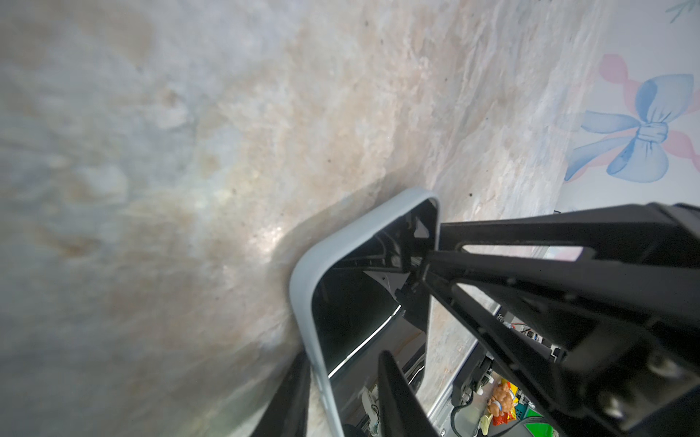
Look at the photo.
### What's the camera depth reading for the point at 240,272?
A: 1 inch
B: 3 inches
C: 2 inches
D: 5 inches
B

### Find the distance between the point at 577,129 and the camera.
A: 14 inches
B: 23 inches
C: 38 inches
A

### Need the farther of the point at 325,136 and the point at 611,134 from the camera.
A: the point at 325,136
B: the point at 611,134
B

